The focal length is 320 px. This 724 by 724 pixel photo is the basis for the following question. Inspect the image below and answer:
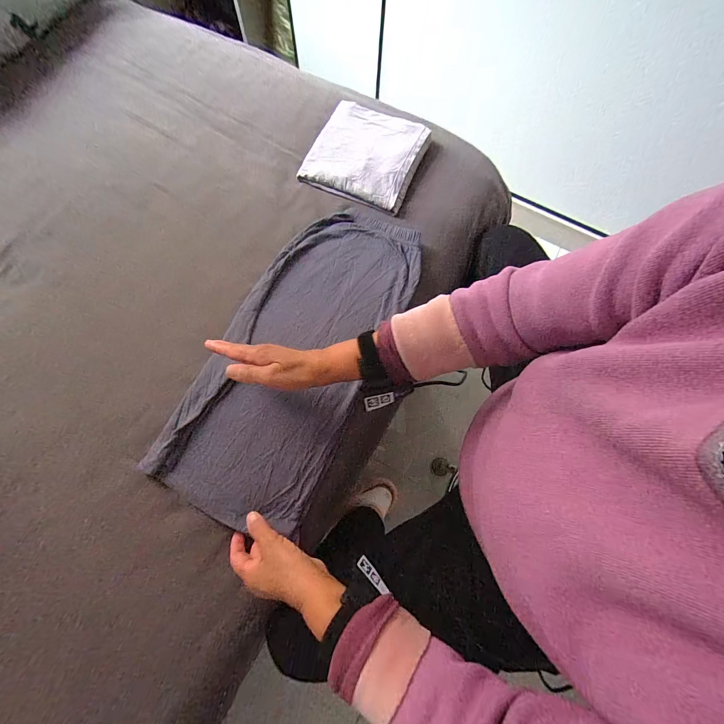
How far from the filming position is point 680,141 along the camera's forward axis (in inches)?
31.81

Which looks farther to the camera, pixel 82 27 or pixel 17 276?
pixel 82 27

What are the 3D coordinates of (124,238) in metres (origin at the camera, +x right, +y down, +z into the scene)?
(-0.400, -0.209, 0.541)

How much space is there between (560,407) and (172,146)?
767 mm

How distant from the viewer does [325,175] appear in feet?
1.887

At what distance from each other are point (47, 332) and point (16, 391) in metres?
0.096

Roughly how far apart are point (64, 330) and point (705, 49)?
1.312 meters

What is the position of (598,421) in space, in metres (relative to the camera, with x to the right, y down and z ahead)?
(0.143, 0.036, 0.194)

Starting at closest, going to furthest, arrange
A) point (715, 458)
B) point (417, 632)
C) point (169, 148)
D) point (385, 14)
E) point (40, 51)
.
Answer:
point (715, 458) → point (417, 632) → point (169, 148) → point (40, 51) → point (385, 14)

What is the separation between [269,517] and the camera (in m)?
0.432

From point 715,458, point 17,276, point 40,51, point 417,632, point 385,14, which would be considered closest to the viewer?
point 715,458

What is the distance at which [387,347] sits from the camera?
359mm

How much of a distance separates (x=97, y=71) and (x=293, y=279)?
0.628 meters

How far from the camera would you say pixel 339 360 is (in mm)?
375

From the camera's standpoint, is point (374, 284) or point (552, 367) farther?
point (374, 284)

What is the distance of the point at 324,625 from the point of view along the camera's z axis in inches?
12.12

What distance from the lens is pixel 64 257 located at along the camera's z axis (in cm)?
54.1

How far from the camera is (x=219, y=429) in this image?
45.8cm

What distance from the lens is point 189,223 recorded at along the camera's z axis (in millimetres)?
551

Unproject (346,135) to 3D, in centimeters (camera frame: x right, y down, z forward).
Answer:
(-2.8, -41.6, 59.0)

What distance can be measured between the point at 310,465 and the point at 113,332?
1.237 ft

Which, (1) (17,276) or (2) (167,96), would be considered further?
(2) (167,96)

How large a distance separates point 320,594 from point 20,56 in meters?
1.155
